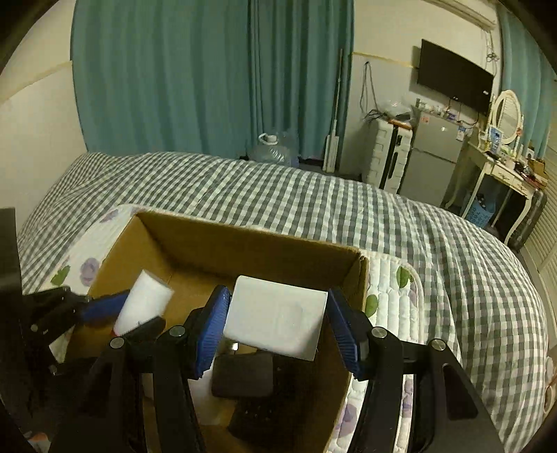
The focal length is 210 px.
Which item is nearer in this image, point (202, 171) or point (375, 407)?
point (375, 407)

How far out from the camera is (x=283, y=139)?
5.488 ft

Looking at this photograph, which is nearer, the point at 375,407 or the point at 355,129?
the point at 375,407

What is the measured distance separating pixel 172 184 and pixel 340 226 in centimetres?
33.0

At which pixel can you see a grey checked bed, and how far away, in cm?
(278, 194), 35.7 cm

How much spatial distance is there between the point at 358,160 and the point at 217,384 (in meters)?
2.037

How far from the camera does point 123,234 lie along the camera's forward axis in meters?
0.171

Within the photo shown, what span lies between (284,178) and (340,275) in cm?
25.1

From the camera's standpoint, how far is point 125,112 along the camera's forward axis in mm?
752

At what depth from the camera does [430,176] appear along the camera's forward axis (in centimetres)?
128.1

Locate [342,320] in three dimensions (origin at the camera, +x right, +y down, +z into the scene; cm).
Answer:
(2.8, 3.8, 8.6)

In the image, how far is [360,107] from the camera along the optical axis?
1.510 metres

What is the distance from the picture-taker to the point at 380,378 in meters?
0.050

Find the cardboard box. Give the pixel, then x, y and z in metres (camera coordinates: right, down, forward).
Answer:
(243,240), at (-0.028, 0.005, 0.177)

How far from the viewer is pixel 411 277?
0.774ft

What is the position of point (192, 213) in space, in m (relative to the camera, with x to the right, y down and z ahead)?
(-0.141, -0.034, 0.337)

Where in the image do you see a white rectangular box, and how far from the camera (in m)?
[276, 317], 0.103 m

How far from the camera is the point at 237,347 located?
0.650 feet

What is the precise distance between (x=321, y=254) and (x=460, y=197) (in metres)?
2.081

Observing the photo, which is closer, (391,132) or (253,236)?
(253,236)
